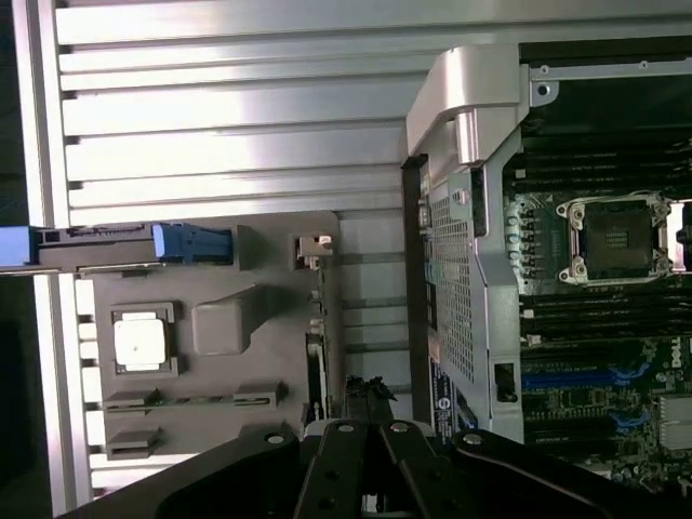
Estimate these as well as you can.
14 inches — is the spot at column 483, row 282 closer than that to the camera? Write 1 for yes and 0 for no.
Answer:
1
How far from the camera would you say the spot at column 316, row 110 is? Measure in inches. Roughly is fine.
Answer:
Roughly 15 inches
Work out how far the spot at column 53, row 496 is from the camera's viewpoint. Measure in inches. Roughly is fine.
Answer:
Roughly 15 inches
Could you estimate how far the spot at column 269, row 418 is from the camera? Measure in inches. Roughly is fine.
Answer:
Roughly 15 inches
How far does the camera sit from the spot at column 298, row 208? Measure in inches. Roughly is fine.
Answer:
Roughly 15 inches
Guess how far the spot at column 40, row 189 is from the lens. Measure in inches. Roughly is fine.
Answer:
Roughly 15 inches
